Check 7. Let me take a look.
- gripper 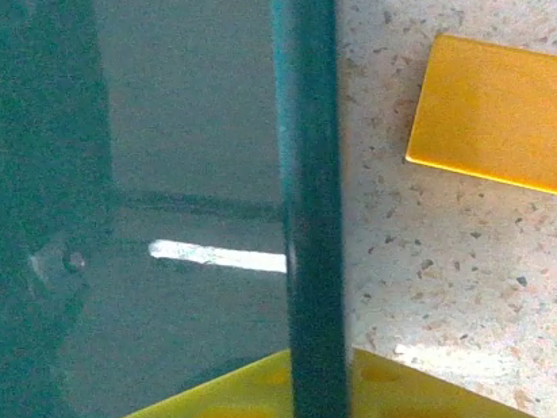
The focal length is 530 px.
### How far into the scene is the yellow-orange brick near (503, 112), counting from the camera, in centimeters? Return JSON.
{"result_cm": 12.1}

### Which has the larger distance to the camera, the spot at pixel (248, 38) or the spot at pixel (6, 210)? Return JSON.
{"result": "spot at pixel (6, 210)"}

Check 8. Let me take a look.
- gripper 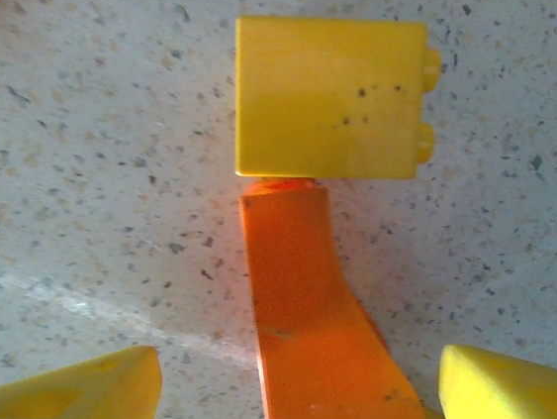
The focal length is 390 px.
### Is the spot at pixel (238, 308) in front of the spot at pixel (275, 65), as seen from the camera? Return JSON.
{"result": false}

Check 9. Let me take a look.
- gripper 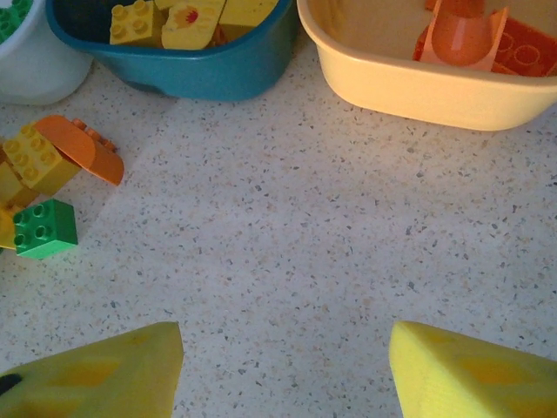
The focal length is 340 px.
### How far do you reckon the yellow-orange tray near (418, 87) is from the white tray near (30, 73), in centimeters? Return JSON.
{"result_cm": 25.7}

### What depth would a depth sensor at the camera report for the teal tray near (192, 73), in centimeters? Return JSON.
{"result_cm": 20.1}

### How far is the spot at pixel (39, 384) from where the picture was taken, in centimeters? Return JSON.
{"result_cm": 6.1}

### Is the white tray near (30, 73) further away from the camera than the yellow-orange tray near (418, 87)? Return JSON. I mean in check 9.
{"result": true}

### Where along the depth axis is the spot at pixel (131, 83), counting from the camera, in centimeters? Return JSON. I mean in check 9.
{"result_cm": 24.2}

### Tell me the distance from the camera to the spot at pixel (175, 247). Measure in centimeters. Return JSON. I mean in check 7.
{"result_cm": 15.8}

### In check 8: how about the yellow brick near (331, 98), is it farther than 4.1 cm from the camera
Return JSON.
{"result": true}

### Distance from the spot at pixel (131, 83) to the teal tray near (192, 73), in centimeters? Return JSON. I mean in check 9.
{"result_cm": 6.9}

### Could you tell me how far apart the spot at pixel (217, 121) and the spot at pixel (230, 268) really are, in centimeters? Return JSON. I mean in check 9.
{"result_cm": 10.8}

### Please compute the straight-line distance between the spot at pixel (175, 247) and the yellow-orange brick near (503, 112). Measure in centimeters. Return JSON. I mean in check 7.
{"result_cm": 9.7}

